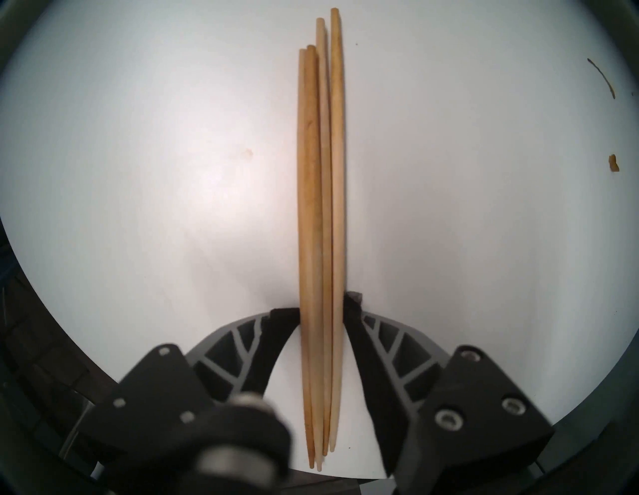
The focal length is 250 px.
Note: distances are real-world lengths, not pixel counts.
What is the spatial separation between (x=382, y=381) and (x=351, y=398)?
8.4 centimetres

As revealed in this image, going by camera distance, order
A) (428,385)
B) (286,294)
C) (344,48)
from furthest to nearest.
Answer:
(286,294), (344,48), (428,385)

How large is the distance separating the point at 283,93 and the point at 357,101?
2.9 cm

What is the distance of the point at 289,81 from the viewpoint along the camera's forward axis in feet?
0.293

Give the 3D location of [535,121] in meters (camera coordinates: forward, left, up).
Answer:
(0.100, -0.111, 0.061)

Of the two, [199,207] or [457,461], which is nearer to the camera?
[457,461]

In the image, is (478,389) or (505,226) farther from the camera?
(505,226)

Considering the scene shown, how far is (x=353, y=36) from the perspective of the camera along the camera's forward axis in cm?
8.6

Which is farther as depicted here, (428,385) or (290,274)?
(290,274)

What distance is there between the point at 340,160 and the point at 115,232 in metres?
0.104

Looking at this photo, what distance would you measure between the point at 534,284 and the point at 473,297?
0.151 ft

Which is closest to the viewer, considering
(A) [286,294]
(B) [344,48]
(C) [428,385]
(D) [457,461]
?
(D) [457,461]

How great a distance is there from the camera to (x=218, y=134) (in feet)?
0.303

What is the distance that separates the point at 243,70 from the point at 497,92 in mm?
112

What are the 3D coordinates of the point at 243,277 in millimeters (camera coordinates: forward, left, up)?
(109, 33, -16)

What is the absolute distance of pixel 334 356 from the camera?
4.52 inches

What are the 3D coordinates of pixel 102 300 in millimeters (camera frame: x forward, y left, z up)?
(107, 108, -29)

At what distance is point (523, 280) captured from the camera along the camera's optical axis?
0.125 meters

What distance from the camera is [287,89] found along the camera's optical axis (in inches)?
3.55

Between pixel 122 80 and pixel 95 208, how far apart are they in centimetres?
5.7

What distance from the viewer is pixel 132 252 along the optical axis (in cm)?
10.2

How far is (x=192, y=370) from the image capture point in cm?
6.4

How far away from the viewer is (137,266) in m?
0.104
